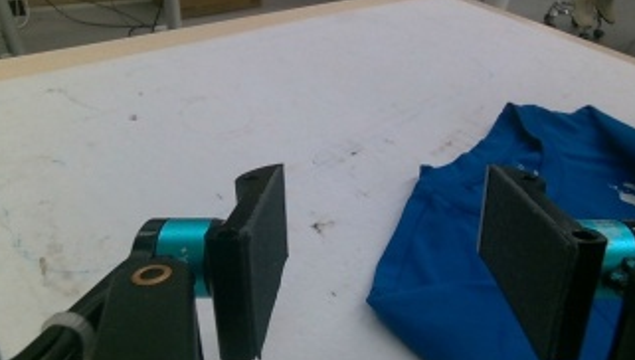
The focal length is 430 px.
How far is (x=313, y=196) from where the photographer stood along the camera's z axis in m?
0.253

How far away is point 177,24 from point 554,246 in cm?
202.2

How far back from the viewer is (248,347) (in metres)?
0.081

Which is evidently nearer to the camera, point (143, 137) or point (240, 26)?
point (143, 137)

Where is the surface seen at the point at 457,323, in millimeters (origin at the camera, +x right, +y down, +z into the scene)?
(61, 62, 180)

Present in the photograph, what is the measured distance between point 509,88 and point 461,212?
0.212 metres

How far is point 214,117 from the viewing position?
30.9 cm

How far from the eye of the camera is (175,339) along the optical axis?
0.057m

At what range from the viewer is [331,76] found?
38.0 cm

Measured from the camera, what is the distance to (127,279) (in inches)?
2.72

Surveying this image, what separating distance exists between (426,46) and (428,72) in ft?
0.230

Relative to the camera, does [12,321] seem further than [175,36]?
No

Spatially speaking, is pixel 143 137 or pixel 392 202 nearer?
pixel 392 202

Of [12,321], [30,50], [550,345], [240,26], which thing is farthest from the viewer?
[30,50]

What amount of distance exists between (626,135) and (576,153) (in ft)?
0.182

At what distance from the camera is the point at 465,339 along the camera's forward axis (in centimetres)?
17.4

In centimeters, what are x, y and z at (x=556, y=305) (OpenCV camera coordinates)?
(4.3, 2.2, 7.3)

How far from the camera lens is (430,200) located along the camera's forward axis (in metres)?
0.243

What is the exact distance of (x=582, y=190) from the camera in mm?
277

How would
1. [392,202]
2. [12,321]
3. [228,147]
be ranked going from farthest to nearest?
[228,147]
[392,202]
[12,321]

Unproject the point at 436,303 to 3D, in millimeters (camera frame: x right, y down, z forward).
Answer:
(53, 55, 187)

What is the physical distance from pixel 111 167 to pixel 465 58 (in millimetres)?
356

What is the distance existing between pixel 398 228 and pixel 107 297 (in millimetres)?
181
